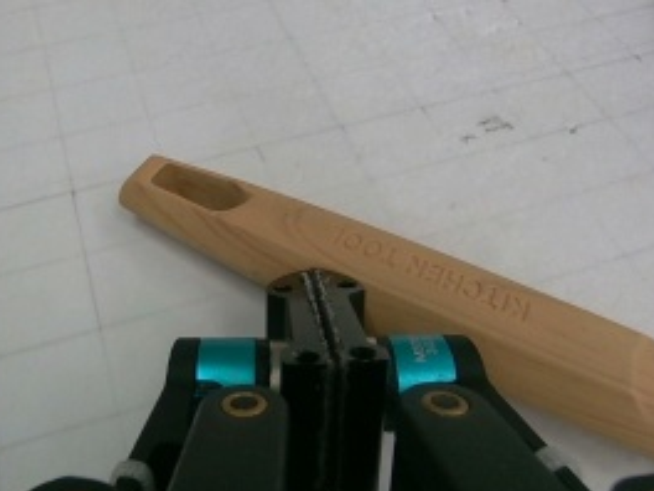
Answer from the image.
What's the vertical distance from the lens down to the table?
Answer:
104 millimeters
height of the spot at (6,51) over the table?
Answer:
0 millimeters
